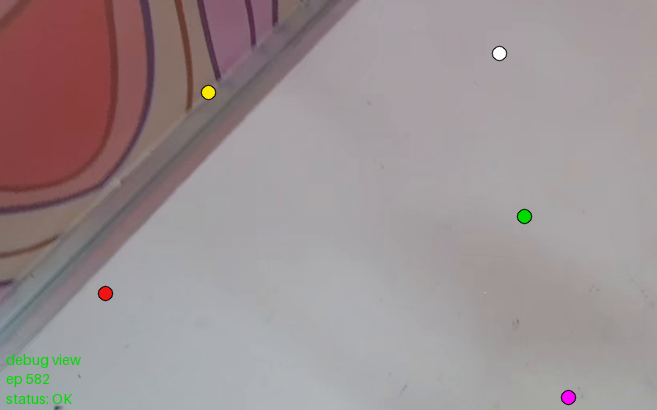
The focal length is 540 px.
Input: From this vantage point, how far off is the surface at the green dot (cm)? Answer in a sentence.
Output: From the lens, the surface at the green dot is about 23.8 centimetres away.
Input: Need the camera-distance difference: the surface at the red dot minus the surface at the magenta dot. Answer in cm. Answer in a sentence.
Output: The surface at the red dot sits deeper in the scene than the surface at the magenta dot, by 6.7 centimetres.
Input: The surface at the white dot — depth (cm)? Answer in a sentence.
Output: From the viewpoint of this photo, the surface at the white dot is 27.5 centimetres away.
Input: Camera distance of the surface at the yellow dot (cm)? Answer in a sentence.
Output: The distance between the camera and the surface at the yellow dot comes out to 36.0 centimetres.
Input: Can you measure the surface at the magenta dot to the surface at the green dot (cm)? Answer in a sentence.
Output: From the surface at the magenta dot to the surface at the green dot it is 8.0 centimetres.
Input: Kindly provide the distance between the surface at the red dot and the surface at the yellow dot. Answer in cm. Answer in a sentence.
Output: The actual distance between the surface at the red dot and the surface at the yellow dot is close to 13.8 centimetres.
